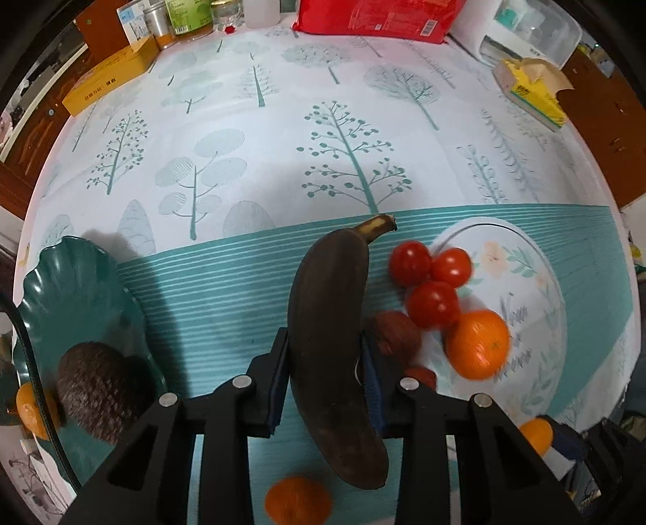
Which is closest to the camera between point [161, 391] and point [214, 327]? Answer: Point [161, 391] is nearer.
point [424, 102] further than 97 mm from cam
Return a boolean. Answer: true
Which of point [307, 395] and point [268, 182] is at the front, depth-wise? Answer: It's point [307, 395].
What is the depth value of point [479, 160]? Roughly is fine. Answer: Somewhere near 191 mm.
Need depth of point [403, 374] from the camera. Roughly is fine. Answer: Estimated at 84 mm.
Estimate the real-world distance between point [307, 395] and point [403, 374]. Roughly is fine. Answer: Approximately 41 mm.
